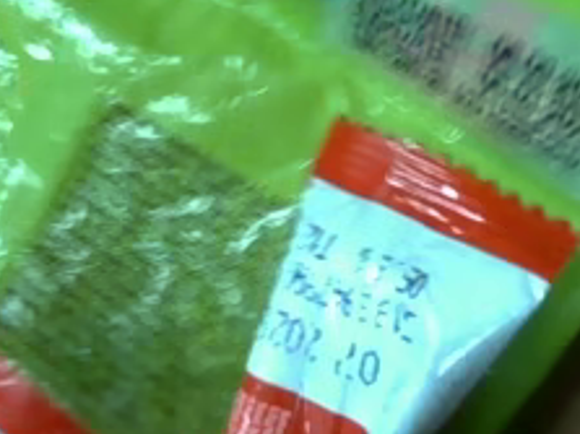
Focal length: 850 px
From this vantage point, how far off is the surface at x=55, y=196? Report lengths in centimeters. 11.4 centimeters
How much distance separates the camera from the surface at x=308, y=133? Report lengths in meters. 0.099 meters
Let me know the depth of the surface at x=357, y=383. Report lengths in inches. 3.4 inches
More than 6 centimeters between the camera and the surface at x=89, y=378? Yes
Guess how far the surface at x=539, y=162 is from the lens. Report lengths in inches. 3.5 inches
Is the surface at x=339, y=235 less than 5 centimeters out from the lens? No
